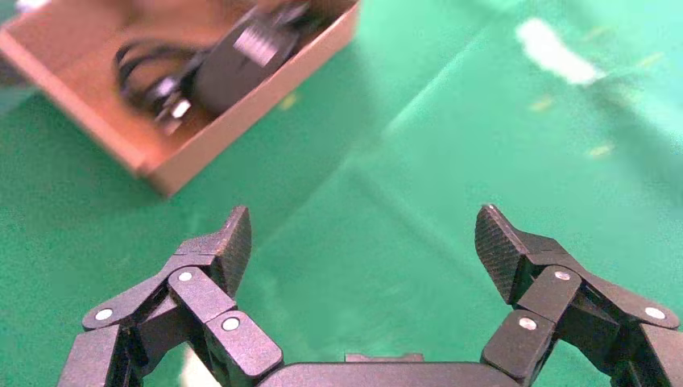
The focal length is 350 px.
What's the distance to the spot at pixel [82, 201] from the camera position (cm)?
The camera is 29.1 cm from the spot at pixel [82, 201].
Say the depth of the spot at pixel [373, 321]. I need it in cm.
I'd estimate 27.3 cm.
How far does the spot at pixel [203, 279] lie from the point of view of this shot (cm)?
About 10.2 cm.
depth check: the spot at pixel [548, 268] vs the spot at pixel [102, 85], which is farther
The spot at pixel [102, 85] is the farther one.
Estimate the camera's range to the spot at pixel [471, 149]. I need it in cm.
The camera is 33.3 cm from the spot at pixel [471, 149].
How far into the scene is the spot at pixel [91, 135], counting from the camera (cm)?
About 30.6 cm.
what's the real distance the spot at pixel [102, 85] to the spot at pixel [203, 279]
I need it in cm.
Straight line: 32.1 cm.
